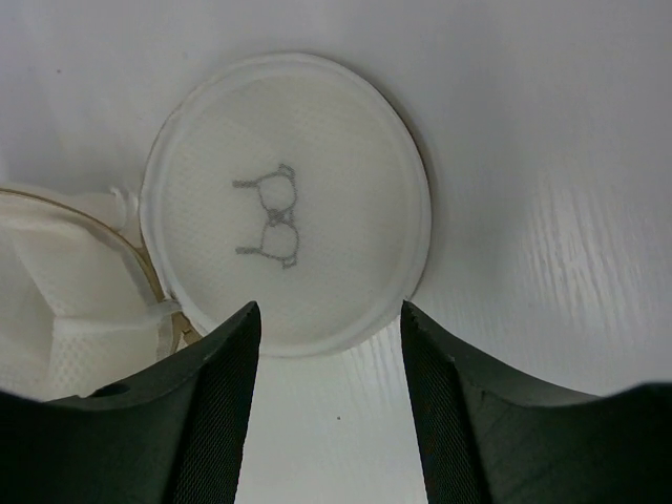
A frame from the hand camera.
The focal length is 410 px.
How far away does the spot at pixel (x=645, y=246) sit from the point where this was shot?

From where the picture was taken, the spot at pixel (x=645, y=246) is about 6.5 inches away.

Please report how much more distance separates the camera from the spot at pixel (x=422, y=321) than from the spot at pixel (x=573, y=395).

The range offset of the spot at pixel (x=422, y=321) beyond the spot at pixel (x=573, y=395) is 2.0 inches.

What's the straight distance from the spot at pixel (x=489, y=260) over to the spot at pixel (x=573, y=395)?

In the real scene, the spot at pixel (x=489, y=260) and the spot at pixel (x=573, y=395) are separated by 4.9 inches, point to point.

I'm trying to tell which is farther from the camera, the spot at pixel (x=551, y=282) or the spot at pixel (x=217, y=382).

From the camera's viewpoint, the farther of the spot at pixel (x=551, y=282) and the spot at pixel (x=217, y=382) is the spot at pixel (x=551, y=282).

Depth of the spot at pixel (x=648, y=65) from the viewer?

Measured from the camera, the spot at pixel (x=648, y=65) is 6.2 inches away.

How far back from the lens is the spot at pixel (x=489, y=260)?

Relative to the camera, the spot at pixel (x=489, y=260) sits at a depth of 7.5 inches.

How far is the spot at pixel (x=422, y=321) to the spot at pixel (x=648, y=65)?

The real-world distance between the spot at pixel (x=422, y=321) and the spot at pixel (x=648, y=65) is approximately 5.4 inches.

